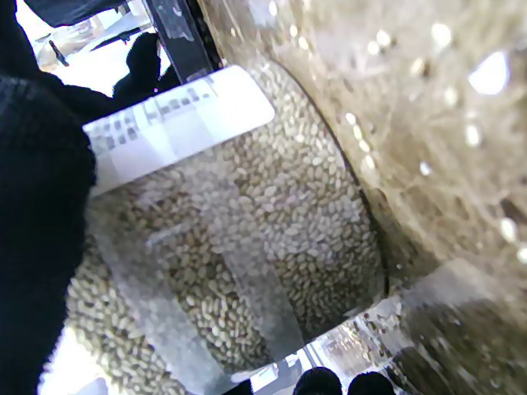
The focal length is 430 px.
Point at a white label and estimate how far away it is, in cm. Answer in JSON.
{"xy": [212, 109], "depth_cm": 9.7}
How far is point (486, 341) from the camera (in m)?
0.08
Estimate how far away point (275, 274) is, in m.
0.09
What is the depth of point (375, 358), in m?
0.16
